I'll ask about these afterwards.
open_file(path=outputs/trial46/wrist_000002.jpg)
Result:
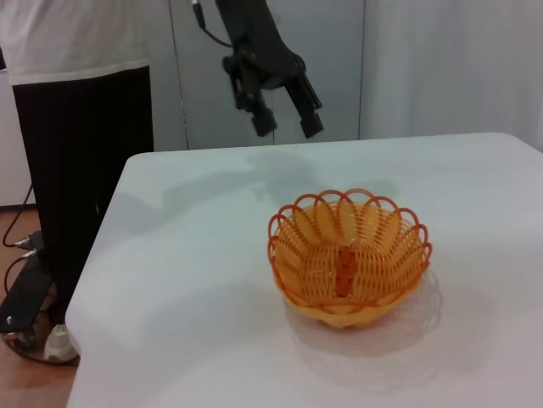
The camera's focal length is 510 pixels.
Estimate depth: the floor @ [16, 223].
2.01 m.
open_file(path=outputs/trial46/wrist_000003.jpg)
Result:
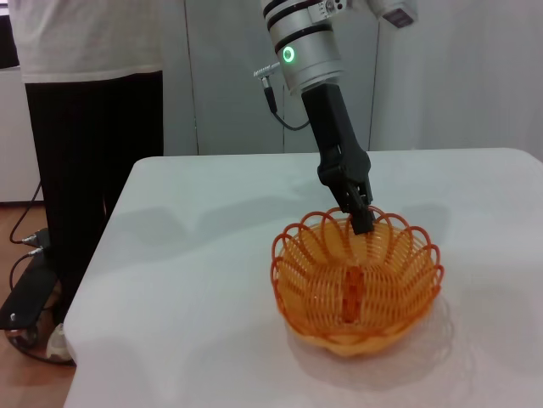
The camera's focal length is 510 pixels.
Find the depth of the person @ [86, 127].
1.21 m.
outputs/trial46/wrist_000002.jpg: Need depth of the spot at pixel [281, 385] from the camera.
0.37 m.
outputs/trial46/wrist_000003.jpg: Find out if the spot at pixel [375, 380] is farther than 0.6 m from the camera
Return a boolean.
False
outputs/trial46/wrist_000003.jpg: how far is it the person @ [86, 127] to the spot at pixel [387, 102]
0.96 m.
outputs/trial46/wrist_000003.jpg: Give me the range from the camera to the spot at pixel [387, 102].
1.69 m.
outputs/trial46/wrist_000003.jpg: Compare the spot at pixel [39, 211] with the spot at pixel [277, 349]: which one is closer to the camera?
The spot at pixel [277, 349].
